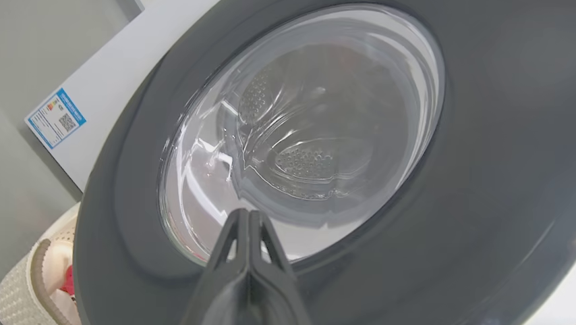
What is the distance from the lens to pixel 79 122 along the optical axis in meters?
0.52

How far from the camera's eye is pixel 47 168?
536 mm

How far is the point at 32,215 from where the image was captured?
18.72 inches

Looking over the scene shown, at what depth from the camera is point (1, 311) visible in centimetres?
37.2

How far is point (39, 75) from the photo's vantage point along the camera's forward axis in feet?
1.92

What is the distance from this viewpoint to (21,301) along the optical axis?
35.1cm

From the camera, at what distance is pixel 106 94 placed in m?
0.51

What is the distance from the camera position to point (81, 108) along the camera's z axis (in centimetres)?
51.5
